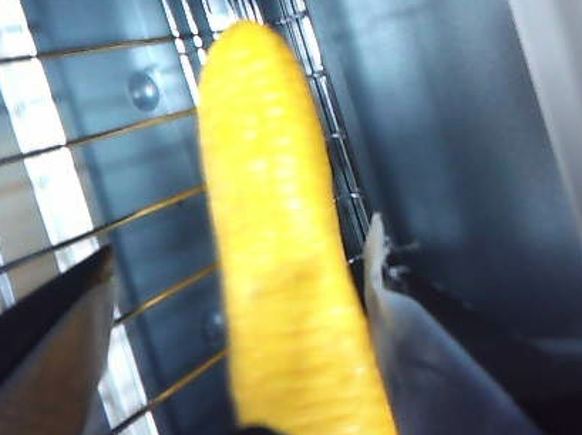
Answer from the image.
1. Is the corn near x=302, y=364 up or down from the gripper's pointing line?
The gripper should go down.
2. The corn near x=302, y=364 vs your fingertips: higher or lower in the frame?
The corn near x=302, y=364 is lower in the frame.
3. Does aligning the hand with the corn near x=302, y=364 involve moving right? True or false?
true
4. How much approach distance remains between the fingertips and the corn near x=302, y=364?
That'd be 0.010 m.
